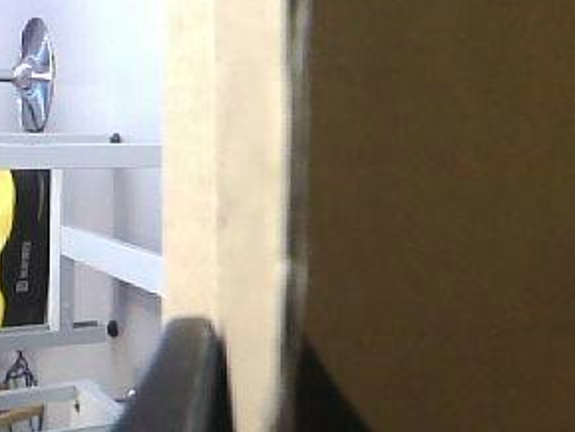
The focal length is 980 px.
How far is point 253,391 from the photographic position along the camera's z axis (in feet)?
0.32

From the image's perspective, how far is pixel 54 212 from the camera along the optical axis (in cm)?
354.5

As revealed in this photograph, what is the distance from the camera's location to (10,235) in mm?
3521

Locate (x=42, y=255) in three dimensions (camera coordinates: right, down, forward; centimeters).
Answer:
(-90.0, 14.7, 360.0)

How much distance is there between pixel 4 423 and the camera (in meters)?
3.57

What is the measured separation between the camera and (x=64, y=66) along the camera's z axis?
373.1cm

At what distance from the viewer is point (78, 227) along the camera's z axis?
363.9 cm

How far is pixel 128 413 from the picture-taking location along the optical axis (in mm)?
93

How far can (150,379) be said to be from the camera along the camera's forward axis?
100 millimetres

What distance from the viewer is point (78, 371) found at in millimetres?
3772
